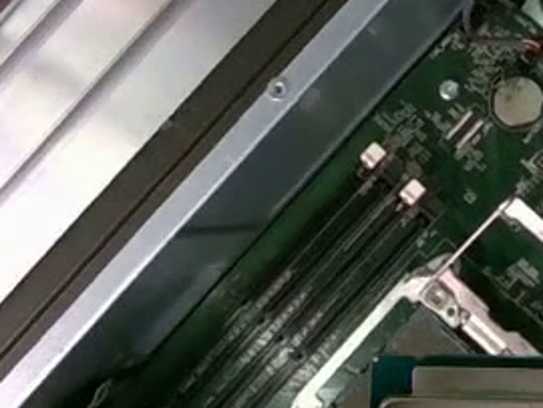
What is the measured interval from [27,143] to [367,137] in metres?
0.159

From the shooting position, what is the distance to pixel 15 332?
186 millimetres

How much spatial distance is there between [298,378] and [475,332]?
7.2 centimetres

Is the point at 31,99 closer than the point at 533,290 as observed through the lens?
No

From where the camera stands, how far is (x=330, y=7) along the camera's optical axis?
17.2cm

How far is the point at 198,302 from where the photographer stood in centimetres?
33.6

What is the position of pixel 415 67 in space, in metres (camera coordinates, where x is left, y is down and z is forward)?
(-0.058, -0.055, 0.315)

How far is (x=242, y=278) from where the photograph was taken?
0.329m

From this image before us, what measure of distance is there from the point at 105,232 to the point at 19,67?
22.5 cm

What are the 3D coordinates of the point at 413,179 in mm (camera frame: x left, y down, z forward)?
(-54, -9, 299)

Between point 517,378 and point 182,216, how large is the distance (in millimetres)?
78

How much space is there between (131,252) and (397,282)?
0.513ft

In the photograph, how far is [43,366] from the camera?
186 millimetres

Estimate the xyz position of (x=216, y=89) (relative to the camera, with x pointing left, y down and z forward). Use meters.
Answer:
(0.012, -0.025, 0.177)

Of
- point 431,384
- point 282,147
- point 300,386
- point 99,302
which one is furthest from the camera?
point 300,386

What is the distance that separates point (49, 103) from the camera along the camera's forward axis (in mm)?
377

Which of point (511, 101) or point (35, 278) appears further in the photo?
point (511, 101)

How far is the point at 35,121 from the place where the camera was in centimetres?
37.8

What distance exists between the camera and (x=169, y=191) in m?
0.179

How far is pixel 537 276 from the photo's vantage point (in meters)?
0.304

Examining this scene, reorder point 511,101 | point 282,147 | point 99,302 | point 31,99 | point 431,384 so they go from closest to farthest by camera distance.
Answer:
point 431,384 < point 99,302 < point 282,147 < point 511,101 < point 31,99

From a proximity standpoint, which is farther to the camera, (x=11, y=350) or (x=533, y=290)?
(x=533, y=290)

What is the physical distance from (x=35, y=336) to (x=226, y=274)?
6.04 inches
